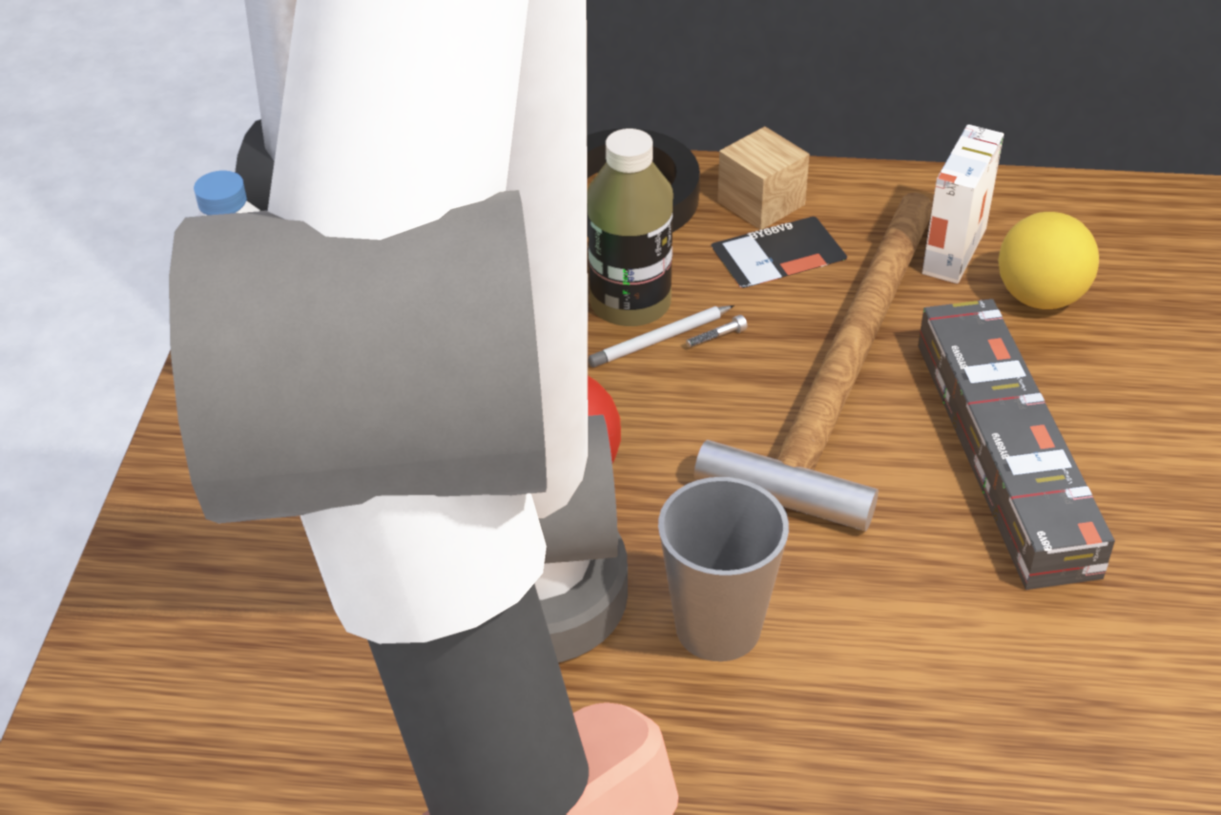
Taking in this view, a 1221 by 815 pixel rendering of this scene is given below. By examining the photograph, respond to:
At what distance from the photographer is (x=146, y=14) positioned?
312.8 cm

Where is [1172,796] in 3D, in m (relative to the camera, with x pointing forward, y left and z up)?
(0.863, -0.296, -0.205)

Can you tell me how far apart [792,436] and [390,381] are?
65.4 cm

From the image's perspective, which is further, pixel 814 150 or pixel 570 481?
pixel 814 150

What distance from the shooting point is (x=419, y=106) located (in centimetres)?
40.7

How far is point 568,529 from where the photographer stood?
2.852 feet

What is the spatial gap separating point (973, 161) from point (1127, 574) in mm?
312

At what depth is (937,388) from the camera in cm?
108.3

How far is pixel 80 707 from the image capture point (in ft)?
2.999

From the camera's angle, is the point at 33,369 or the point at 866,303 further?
the point at 33,369

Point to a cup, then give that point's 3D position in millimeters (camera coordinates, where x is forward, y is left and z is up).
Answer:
(721, 542), at (935, -63, -77)

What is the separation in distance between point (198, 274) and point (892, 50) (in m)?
1.250

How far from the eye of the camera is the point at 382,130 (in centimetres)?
40.4

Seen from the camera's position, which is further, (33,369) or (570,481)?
(33,369)

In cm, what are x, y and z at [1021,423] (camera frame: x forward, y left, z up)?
(101.1, -25.3, -1.0)

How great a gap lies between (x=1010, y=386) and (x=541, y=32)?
0.547 metres

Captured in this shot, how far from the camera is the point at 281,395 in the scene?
38.9cm

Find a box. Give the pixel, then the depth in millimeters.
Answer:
(1014, 447), 996 millimeters

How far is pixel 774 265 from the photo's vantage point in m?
1.177
